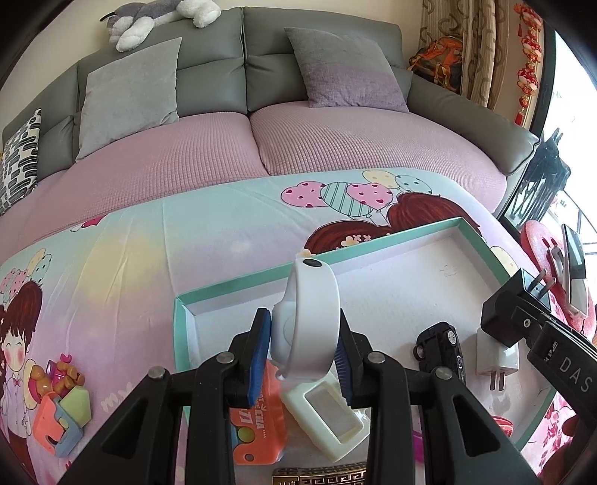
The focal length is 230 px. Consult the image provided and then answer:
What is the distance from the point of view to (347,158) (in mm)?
388

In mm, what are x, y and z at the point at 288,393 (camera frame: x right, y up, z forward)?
(-5, -72, 107)

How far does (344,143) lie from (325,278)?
0.390 metres

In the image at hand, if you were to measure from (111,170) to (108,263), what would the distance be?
31.9cm

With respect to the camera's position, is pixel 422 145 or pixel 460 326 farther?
pixel 422 145

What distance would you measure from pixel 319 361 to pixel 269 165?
38.6cm

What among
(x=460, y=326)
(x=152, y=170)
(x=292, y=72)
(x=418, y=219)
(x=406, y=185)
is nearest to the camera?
(x=460, y=326)

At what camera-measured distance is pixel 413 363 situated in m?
0.142

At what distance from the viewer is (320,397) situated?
110 mm

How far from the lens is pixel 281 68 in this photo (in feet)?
2.023

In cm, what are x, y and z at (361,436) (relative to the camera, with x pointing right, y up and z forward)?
(3.5, -9.9, 9.4)

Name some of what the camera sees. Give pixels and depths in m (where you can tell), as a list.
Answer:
- white band [310,317]
- tray [392,243]: 0.189 m

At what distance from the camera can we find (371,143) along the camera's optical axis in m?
0.411

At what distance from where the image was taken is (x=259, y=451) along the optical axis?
92 millimetres

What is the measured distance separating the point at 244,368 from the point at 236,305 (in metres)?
0.104

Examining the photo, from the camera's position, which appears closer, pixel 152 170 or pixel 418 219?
pixel 418 219

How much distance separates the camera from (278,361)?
0.343 feet

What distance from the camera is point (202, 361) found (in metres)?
0.143
